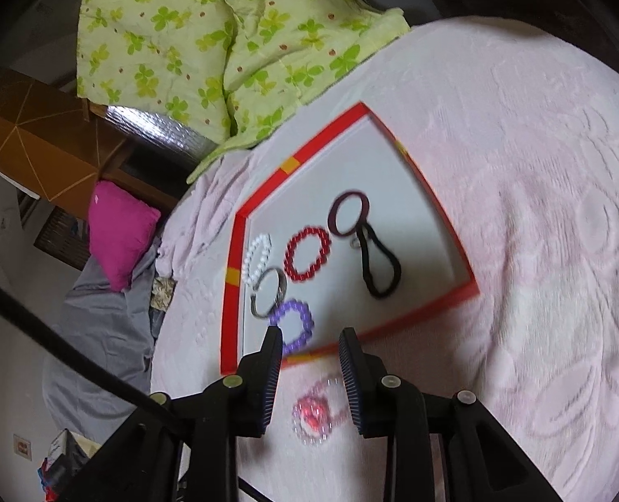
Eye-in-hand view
Camera-wise, point 125,365 or point 113,150, which is closer?
Answer: point 125,365
Please compute the straight-line distance between point 125,365 and point 304,328. Report lengths in centimetres. Round it. Digits only.
Answer: 80
what depth is point 186,323 at
Report lengths in centimetres. Round it. Digits only.
Answer: 48
For my depth test, please say which of point 109,296 and point 304,328 is the farther object.
Answer: point 109,296
Now determine: point 446,77 or point 117,168, which is farther from the camera?
Answer: point 117,168
